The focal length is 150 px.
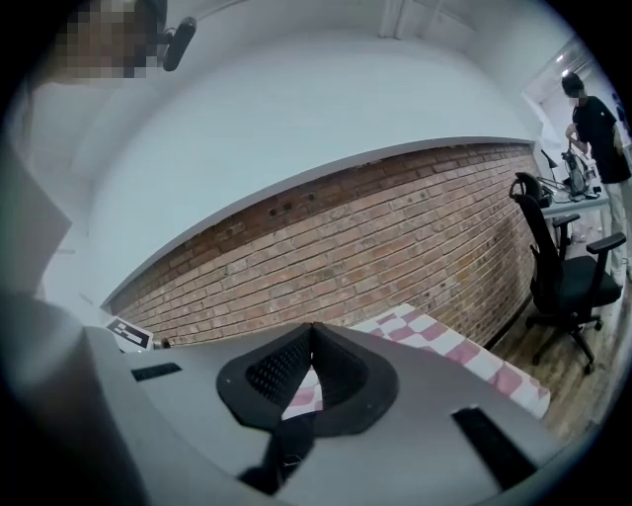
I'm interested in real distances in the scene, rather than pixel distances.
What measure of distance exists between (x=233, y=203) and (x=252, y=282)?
1.188 feet

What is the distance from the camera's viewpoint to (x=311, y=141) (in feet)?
1.724

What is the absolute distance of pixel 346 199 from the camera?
652 millimetres

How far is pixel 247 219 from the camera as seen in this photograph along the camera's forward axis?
672mm

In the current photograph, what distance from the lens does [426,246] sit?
626 millimetres

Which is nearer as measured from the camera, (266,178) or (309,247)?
(266,178)

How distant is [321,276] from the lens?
647 mm

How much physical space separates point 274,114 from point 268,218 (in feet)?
1.653

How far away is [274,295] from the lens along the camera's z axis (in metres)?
0.655

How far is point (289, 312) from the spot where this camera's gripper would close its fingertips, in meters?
0.602

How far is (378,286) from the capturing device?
0.632 meters

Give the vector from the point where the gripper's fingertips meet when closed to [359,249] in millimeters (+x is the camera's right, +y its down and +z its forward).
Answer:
(195, -58, 536)

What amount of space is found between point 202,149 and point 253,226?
0.482 meters

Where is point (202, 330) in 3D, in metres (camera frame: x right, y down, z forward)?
(-0.652, 0.457, 0.671)

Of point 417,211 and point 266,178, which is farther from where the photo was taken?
point 417,211

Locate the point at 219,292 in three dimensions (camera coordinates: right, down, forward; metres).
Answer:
(-0.497, 0.211, 0.671)

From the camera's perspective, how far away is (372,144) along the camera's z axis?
1.687ft

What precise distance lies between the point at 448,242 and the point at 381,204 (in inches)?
16.32

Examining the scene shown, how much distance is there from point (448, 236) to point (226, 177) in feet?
3.568

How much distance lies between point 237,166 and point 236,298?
60.8 cm

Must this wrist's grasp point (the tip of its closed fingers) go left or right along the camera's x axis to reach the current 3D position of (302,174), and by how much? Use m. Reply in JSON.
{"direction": "left", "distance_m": 0.049}

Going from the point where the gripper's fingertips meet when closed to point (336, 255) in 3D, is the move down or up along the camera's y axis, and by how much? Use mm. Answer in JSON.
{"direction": "up", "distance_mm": 32}

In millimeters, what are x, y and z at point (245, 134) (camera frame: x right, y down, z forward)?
(-325, -524, 538)

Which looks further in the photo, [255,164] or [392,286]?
[392,286]

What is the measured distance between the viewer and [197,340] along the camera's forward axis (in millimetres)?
672
